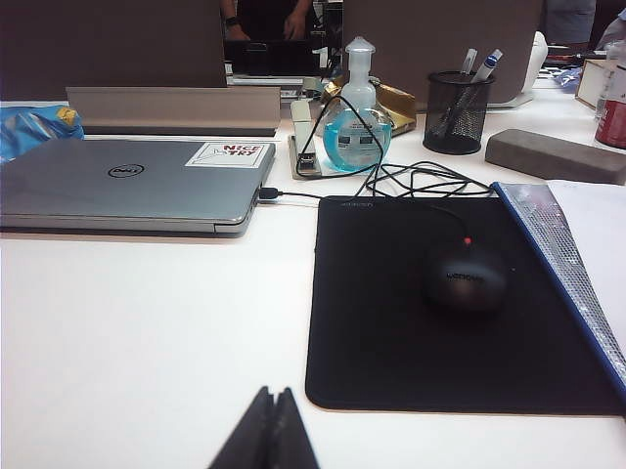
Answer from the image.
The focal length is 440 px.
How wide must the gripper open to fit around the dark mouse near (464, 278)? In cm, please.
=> 6.2 cm
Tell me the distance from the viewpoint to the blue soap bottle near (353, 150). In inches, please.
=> 22.3 in
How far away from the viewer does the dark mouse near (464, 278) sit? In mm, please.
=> 331 mm
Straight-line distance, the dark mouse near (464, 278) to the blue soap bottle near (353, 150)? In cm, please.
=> 28.1 cm
